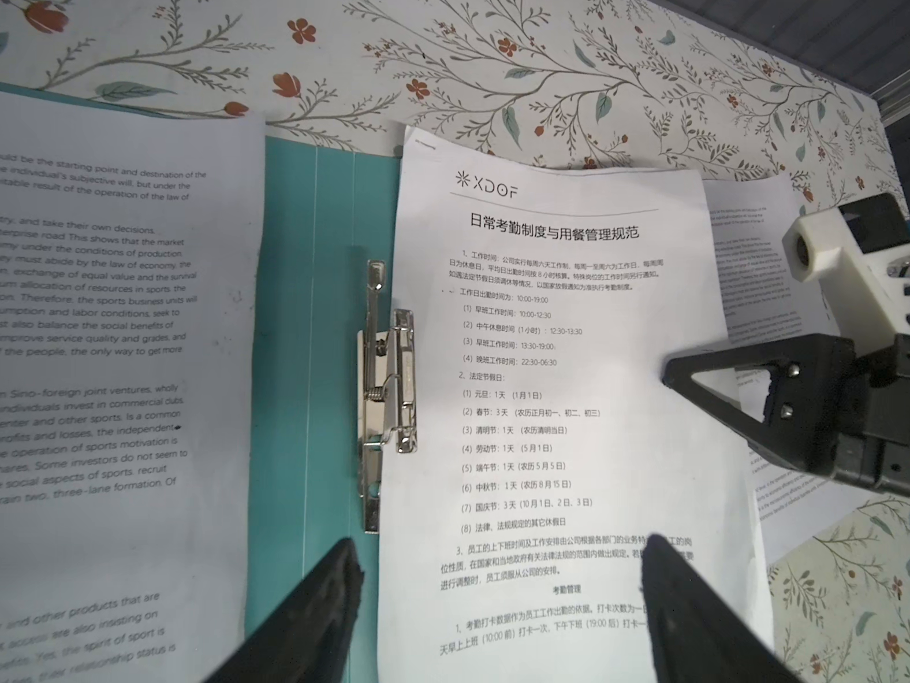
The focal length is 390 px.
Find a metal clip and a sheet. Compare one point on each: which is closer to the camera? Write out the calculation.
Metal clip: at (385, 349), depth ~ 21.2 cm
Sheet: at (104, 210), depth ~ 18.5 cm
Comparison: 18.5 < 21.2
Answer: sheet
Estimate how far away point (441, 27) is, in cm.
28.4
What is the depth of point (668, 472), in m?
0.26
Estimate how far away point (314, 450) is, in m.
0.20
